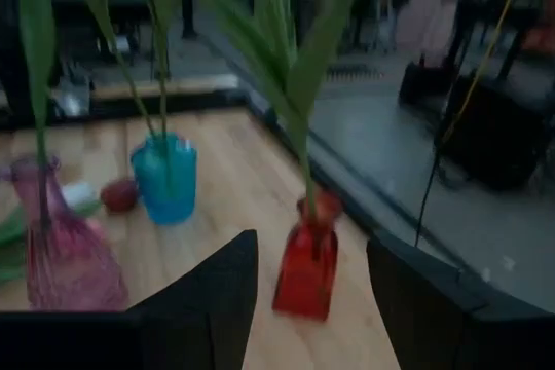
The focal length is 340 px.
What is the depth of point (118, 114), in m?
0.575
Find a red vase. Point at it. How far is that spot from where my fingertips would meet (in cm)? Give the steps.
Where the fingertips would meet: pixel (317, 242), depth ≈ 10.9 cm
Red vase: pixel (307, 266), depth ≈ 27.9 cm
Forward = object depth - fingertip depth = 27.9 - 10.9 = 17.0 cm
Right of the fingertips ≈ 0.9 cm
Down from the fingertips ≈ 4.9 cm
Straight-line distance = √(forward² + right² + down²) = √(17.0² + 0.9² + 4.9²) = 17.7 cm
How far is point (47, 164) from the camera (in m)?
0.217
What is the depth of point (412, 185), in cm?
199.7
